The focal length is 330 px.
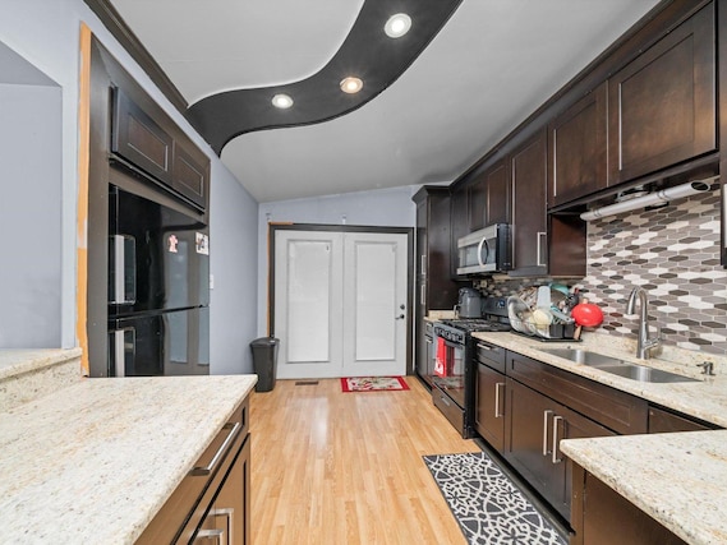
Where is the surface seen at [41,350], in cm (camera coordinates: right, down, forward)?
(-109, 26, 113)

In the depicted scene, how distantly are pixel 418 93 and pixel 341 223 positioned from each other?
2454 mm

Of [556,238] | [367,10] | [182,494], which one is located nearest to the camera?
[182,494]

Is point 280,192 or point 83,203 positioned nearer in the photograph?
point 83,203

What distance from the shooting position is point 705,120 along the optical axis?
4.00ft

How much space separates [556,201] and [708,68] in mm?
943

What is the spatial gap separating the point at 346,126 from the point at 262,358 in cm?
265

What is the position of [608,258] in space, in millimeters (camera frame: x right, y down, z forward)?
(1553, -89, 2064)

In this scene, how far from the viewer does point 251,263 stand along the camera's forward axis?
12.9 ft

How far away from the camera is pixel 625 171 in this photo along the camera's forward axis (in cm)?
157

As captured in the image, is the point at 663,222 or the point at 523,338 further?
the point at 523,338

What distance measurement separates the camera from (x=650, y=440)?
0.82 meters

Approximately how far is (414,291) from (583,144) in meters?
2.82

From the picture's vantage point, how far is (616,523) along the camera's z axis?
0.71 m

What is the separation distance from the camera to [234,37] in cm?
155

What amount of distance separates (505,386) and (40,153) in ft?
8.63

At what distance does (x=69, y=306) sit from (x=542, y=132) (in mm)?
2712

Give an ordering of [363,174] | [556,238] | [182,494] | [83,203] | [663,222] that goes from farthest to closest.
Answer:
[363,174], [556,238], [663,222], [83,203], [182,494]

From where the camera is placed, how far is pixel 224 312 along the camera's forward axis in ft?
9.67

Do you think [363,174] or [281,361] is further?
[281,361]

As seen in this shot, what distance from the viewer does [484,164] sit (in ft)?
10.1

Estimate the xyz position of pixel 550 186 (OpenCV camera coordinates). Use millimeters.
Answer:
(1230, -564, 2153)

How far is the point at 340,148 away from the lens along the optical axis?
2871 mm
